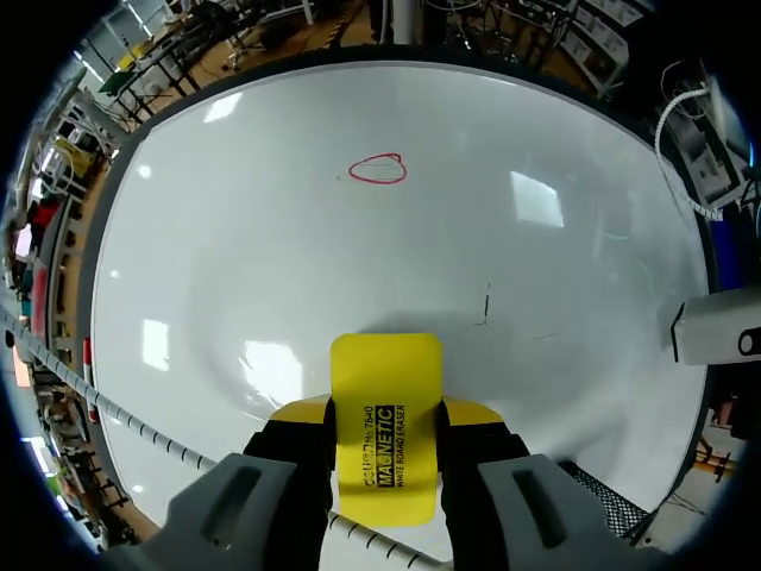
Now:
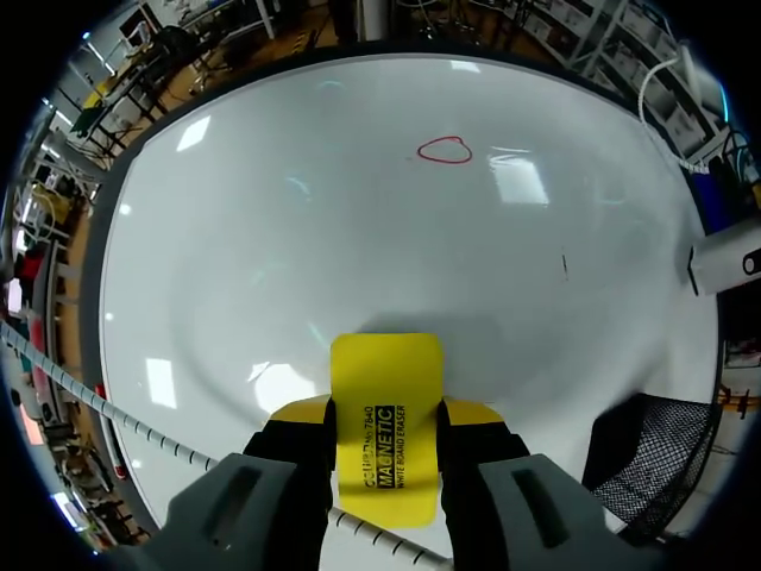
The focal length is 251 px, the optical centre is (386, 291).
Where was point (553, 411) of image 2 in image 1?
hidden
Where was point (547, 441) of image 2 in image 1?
hidden
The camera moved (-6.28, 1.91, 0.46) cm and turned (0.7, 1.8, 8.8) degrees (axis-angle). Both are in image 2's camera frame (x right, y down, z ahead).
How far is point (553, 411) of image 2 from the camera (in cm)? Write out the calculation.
In image 1: hidden, so can't triangulate
Depth by eye ~ 12.0 cm
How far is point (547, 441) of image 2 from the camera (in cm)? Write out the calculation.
In image 1: hidden, so can't triangulate
Depth by eye ~ 11.6 cm
